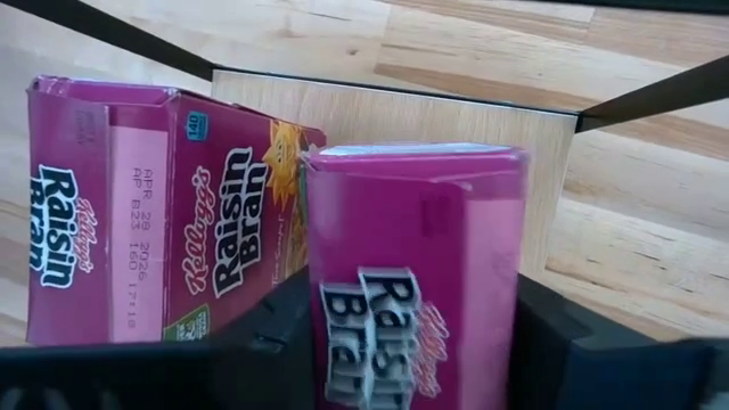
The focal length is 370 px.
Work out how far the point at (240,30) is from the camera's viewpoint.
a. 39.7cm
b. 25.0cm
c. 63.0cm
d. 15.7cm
b. 25.0cm
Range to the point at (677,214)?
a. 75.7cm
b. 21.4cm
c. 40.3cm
b. 21.4cm
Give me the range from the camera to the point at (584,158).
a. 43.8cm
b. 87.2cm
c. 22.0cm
c. 22.0cm
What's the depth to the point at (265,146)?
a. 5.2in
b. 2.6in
a. 5.2in
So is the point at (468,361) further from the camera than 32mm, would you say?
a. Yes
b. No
a. Yes
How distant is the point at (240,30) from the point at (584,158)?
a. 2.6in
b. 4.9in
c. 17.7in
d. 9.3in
d. 9.3in
